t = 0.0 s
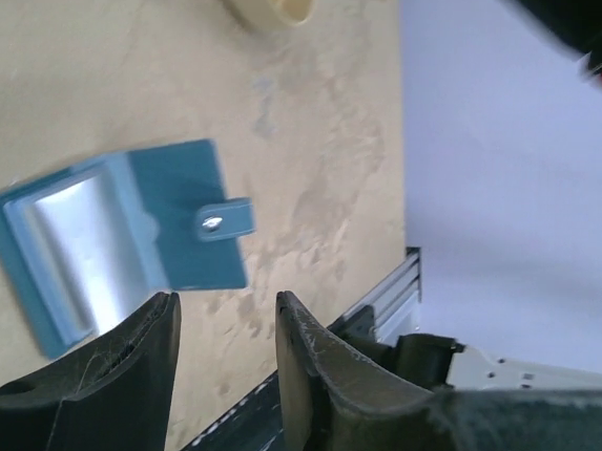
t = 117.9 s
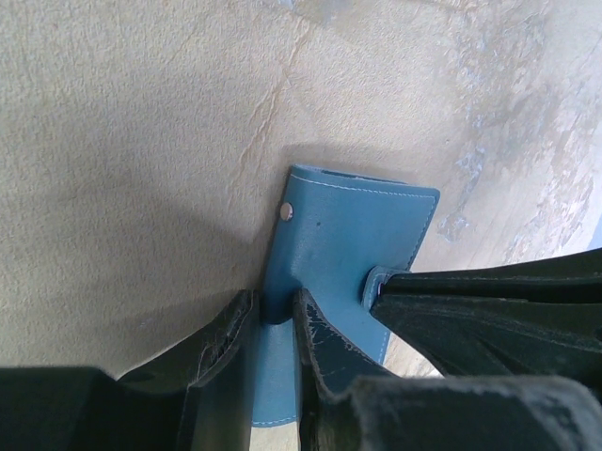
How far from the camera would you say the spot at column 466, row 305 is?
141 millimetres
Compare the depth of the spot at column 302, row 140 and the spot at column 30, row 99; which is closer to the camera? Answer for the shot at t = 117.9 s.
The spot at column 30, row 99
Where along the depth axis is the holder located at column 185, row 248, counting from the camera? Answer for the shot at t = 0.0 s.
289 millimetres
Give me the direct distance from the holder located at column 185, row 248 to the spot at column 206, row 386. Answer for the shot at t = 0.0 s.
152 millimetres
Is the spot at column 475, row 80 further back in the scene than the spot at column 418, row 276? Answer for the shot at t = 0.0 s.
No
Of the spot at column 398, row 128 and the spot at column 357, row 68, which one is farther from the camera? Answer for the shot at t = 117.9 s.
The spot at column 398, row 128
